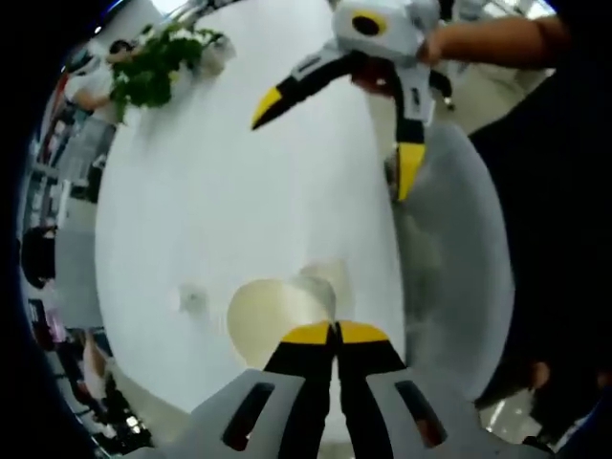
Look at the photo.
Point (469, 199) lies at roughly 23.2 centimeters from the camera.
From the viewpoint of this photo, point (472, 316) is 24.0 centimeters away.
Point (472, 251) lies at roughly 24.3 centimeters from the camera.
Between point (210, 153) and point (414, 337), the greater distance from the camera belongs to point (210, 153).
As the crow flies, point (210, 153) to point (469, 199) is 52.3 centimeters.
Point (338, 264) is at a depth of 34.7 centimeters.
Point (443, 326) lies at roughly 29.1 centimeters from the camera.
